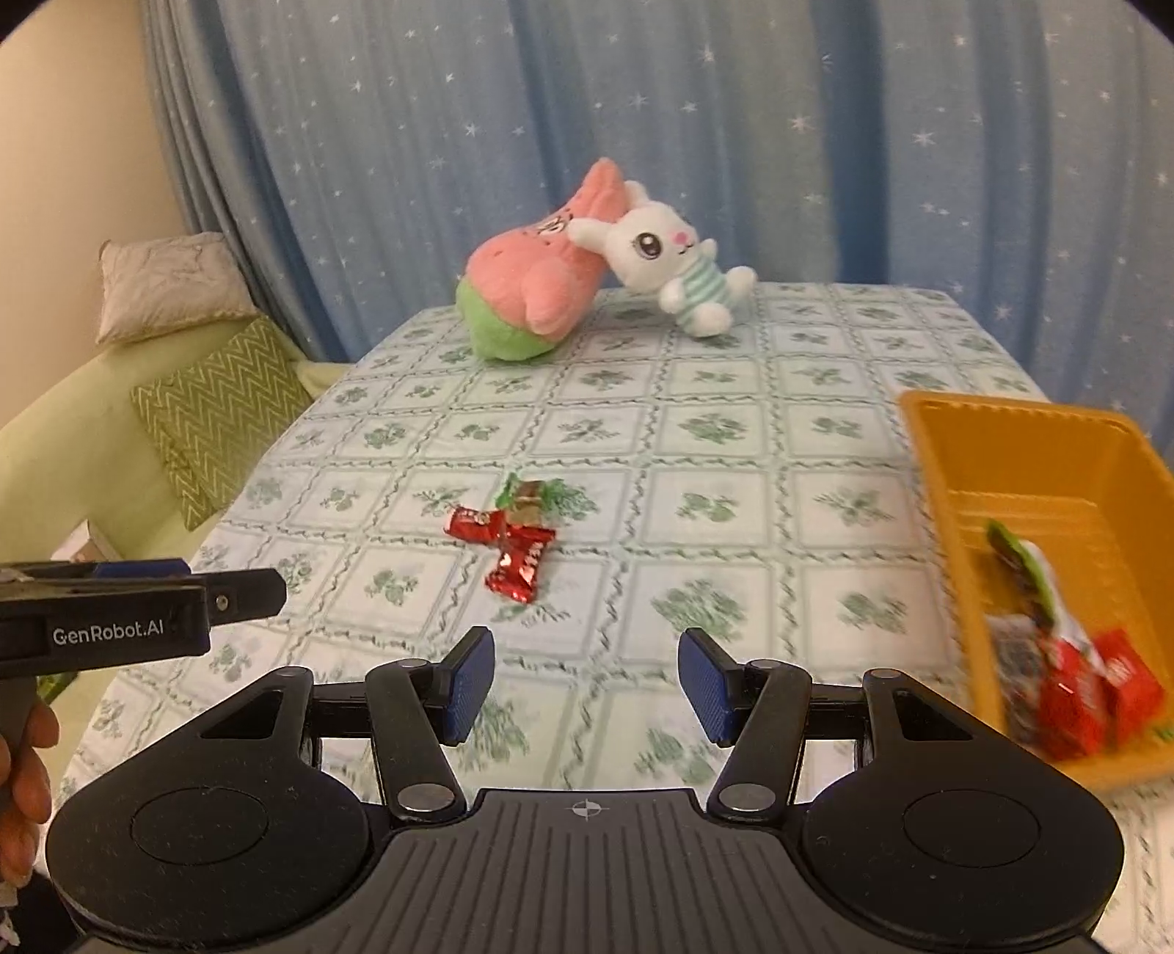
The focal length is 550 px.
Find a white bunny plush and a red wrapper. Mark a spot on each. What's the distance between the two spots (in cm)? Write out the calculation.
White bunny plush: at (654, 249), depth: about 48.5 cm
Red wrapper: at (467, 525), depth: about 35.9 cm
Gap in the image plane: about 29.6 cm
Depth gap = 48.5 - 35.9 = 12.6 cm
Distance = sqrt(gap in the image plane^2 + depth gap^2) = sqrt(29.6^2 + 12.6^2) = 32.2 cm
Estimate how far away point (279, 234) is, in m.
1.096
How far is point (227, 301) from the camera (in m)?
1.065
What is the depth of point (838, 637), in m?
0.260
